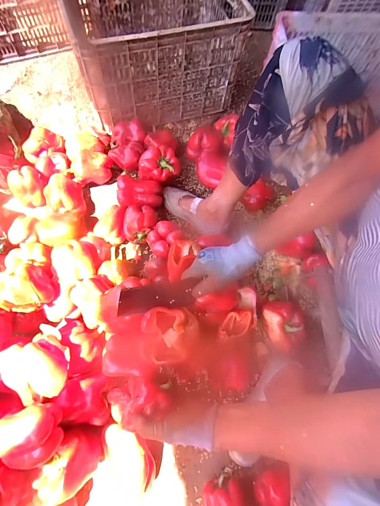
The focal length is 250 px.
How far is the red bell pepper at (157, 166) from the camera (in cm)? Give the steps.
Edge pixels: (138, 165), (180, 165)
True span ≈ 12.5 cm
Apparent span = 180 - 138 = 42 px
Distance = focal length · true span / apparent span = 250 · 12.5 / 42 = 74.4 cm
